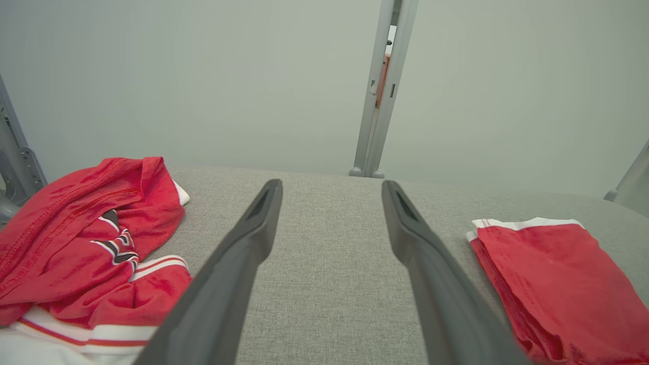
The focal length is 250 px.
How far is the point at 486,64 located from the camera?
0.630 meters

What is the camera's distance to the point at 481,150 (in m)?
0.744

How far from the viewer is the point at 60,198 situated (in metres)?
0.214

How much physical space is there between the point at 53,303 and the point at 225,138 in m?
0.579

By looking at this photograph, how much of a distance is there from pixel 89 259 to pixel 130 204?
0.286 feet

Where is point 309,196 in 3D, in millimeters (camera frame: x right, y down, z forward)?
(-21, 34, 368)

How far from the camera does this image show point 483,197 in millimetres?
429

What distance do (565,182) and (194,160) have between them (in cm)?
120.3

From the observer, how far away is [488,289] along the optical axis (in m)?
0.245

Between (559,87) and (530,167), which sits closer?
(559,87)

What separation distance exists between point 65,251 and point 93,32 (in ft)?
2.124

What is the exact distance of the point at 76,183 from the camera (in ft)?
0.772

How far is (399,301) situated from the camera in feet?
0.740

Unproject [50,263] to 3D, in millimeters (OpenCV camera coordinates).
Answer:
(-215, 72, 184)

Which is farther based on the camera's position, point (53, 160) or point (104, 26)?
point (53, 160)

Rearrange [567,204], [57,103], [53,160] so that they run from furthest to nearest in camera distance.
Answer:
[53,160]
[57,103]
[567,204]

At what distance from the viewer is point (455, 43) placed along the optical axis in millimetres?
607
